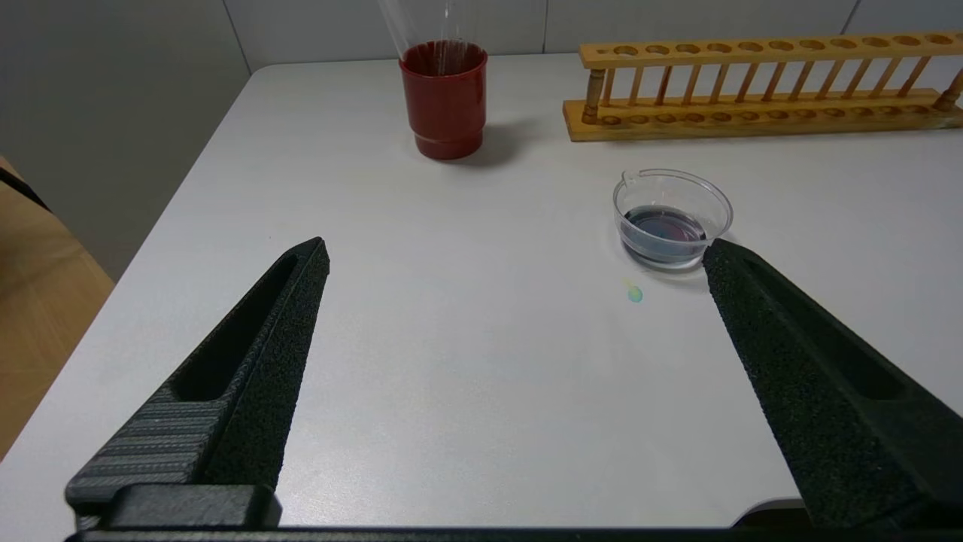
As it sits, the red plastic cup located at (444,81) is 9 centimeters tall.
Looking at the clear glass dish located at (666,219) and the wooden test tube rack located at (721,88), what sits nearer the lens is the clear glass dish.
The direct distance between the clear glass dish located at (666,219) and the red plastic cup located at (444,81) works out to 23 centimeters.
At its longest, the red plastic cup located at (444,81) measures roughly 11 centimeters.
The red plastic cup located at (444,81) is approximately 7 centimeters in width.
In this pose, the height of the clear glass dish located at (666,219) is 3 centimeters.
